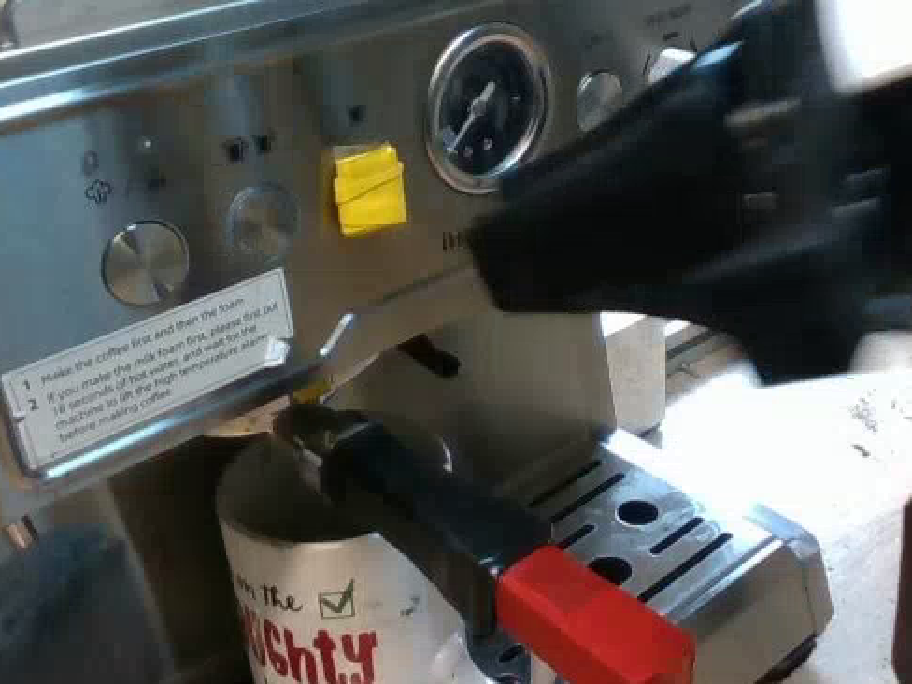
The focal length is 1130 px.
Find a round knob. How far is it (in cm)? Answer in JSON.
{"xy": [146, 262], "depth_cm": 25.0}
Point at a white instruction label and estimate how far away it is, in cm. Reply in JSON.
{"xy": [156, 367], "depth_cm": 26.0}
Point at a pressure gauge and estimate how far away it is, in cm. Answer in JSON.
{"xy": [486, 105], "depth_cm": 30.5}
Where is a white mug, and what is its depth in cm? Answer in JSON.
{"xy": [314, 651], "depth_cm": 37.1}
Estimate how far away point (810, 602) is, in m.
0.489
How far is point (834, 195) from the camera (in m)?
0.190
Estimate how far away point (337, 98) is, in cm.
26.9
